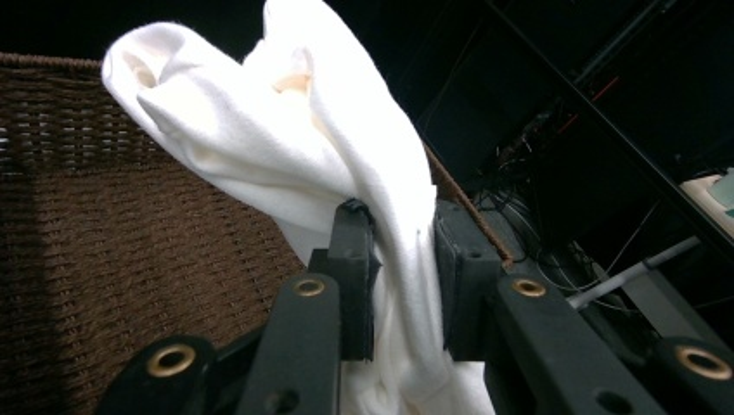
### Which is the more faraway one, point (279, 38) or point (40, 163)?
Point (40, 163).

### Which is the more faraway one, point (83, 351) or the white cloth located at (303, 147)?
Point (83, 351).

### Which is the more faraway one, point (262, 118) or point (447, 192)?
Point (447, 192).

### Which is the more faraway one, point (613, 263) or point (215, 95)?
Point (613, 263).

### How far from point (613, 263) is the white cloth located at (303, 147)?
182.6 cm.

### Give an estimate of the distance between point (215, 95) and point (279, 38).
3.0 cm.

